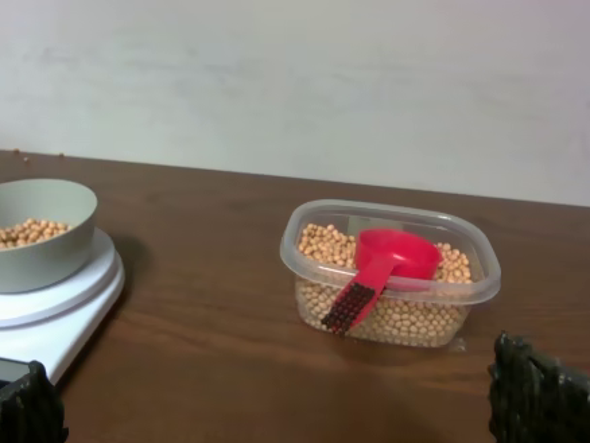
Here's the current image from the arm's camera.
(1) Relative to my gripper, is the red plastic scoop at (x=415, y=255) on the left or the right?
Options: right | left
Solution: right
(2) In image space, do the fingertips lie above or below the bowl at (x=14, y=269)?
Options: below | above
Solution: below
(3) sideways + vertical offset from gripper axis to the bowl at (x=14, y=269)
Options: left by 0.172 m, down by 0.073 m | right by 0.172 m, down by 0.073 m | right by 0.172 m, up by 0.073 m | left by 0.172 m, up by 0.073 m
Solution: left by 0.172 m, down by 0.073 m
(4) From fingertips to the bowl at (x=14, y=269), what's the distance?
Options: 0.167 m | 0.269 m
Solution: 0.269 m
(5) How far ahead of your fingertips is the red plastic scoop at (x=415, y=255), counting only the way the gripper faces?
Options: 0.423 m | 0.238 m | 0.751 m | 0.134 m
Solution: 0.238 m
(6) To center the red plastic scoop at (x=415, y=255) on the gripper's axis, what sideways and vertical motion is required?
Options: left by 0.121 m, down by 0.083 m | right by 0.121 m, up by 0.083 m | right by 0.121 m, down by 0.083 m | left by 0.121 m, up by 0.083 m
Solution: right by 0.121 m, down by 0.083 m
